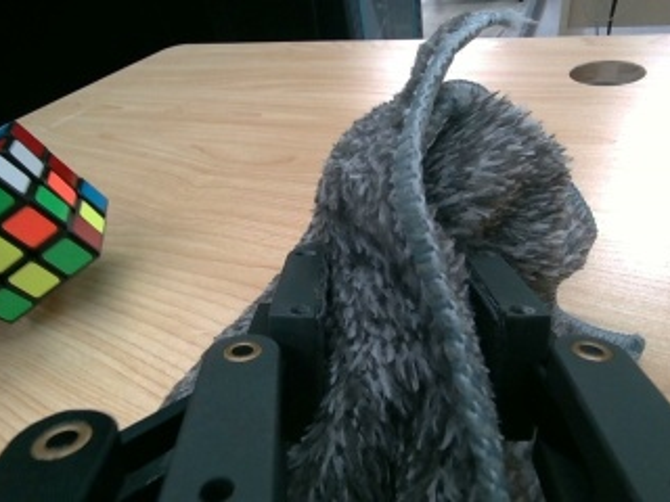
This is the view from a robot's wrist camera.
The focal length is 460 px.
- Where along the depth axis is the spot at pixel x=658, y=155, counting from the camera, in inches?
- approximately 9.3 inches
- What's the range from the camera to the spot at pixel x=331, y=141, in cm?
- approximately 32.2 centimeters
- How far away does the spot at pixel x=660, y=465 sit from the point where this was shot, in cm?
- approximately 4.8 centimeters
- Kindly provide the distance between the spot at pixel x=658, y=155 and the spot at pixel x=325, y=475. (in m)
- approximately 0.257 meters
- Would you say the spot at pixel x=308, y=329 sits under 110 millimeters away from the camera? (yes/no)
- yes
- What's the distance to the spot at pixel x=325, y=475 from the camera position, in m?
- approximately 0.070 meters
